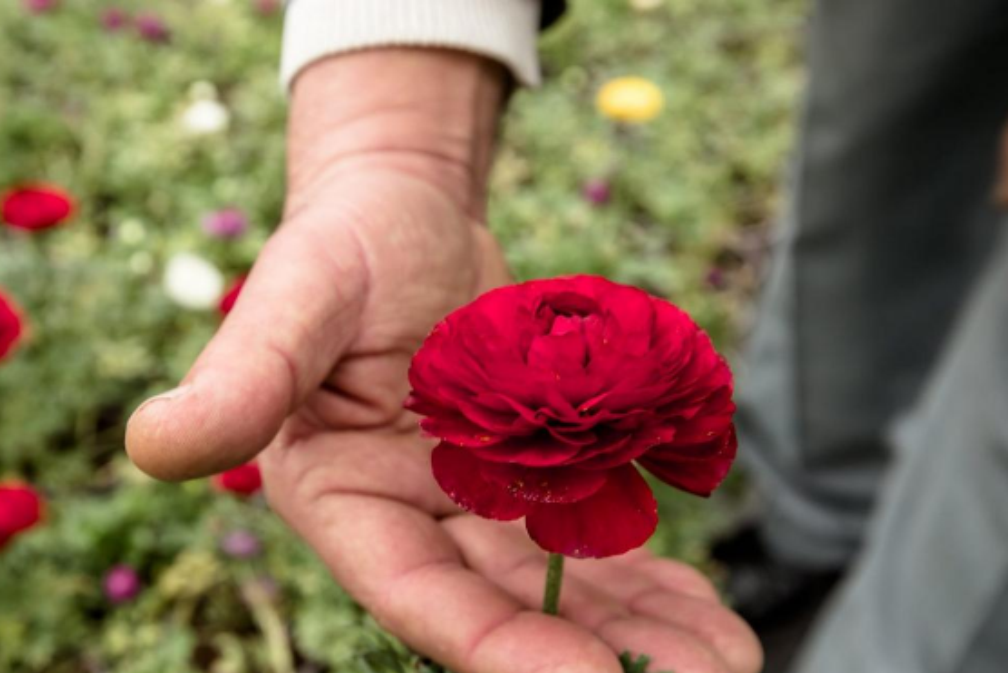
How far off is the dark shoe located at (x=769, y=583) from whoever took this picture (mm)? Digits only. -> 926
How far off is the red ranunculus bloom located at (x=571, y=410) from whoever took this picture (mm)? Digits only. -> 335
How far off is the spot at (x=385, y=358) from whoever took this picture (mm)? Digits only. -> 470
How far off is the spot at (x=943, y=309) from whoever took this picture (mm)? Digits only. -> 841
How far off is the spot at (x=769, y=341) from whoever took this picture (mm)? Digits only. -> 879
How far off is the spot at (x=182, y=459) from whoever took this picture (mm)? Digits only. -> 384
